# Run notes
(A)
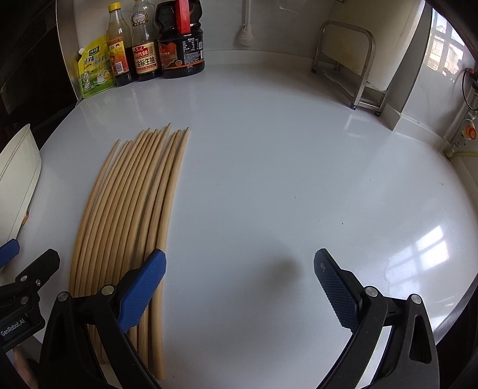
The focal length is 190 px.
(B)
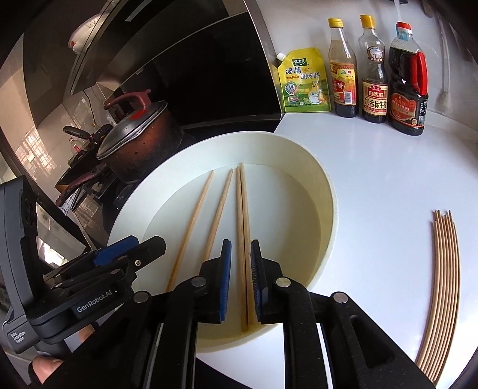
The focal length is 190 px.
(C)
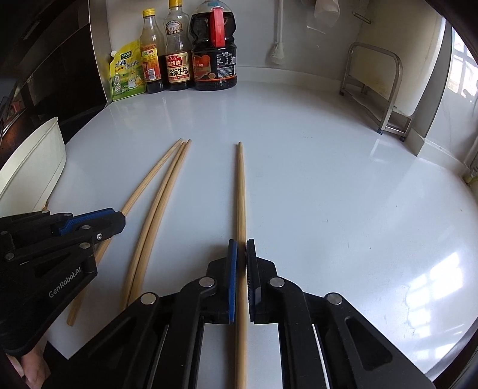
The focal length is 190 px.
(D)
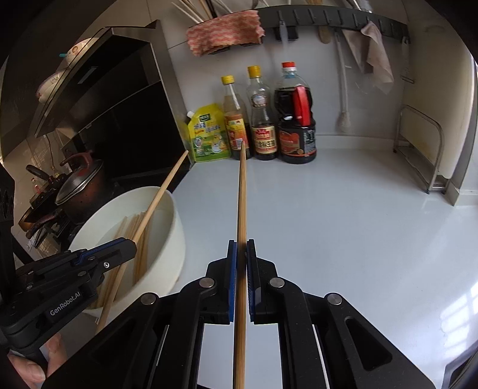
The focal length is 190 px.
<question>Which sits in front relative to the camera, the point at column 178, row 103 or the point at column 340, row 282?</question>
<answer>the point at column 340, row 282</answer>
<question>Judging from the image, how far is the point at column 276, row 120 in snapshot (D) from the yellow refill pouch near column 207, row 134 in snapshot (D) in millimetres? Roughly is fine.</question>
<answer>Straight line: 222mm.</answer>
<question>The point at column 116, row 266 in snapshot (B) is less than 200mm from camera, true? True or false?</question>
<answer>true</answer>
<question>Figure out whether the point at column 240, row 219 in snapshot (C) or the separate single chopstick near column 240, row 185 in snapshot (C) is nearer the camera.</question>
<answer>The point at column 240, row 219 in snapshot (C) is closest.</answer>
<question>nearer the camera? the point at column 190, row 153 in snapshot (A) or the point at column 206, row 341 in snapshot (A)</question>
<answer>The point at column 206, row 341 in snapshot (A) is closest.</answer>
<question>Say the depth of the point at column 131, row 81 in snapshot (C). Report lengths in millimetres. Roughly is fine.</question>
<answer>It's roughly 382mm from the lens.</answer>
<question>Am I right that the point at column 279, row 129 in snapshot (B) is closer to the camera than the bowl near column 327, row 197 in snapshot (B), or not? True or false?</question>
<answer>false</answer>
